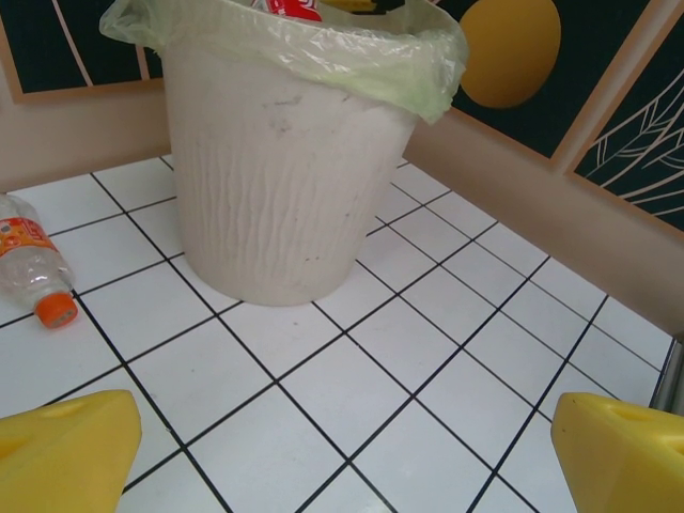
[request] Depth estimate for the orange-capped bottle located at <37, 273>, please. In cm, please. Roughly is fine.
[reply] The orange-capped bottle located at <37, 273> sits about 39 cm away.
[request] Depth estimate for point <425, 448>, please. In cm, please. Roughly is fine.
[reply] Point <425, 448> sits about 40 cm away.
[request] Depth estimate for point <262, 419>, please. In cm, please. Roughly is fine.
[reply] Point <262, 419> sits about 38 cm away.
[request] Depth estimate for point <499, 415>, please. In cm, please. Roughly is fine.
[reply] Point <499, 415> sits about 44 cm away.
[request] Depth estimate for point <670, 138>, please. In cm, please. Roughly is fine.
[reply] Point <670, 138> sits about 58 cm away.
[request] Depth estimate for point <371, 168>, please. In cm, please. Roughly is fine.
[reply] Point <371, 168> sits about 37 cm away.
